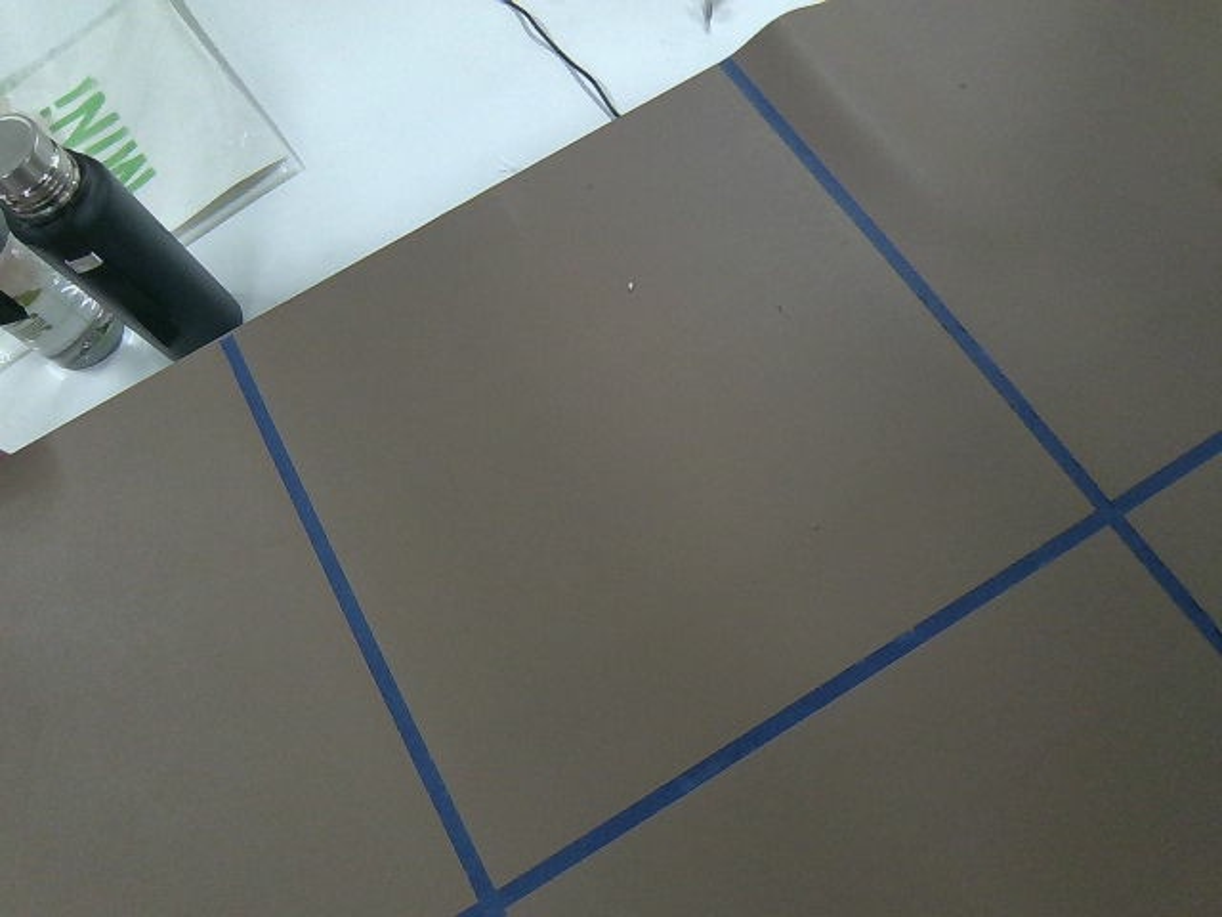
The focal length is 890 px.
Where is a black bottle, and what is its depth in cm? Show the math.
Location: (65, 205)
Edges: (71, 279), (135, 201)
Size in pixels = sqrt((135 - 71)^2 + (279 - 201)^2) = 101 px
Physical size ≈ 6.6 cm
Depth = focal length * physical size / size in pixels = 890 * 6.6 / 101 = 58.2 cm
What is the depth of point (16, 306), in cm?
64.0
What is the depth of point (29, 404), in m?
0.715
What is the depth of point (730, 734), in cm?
47.9
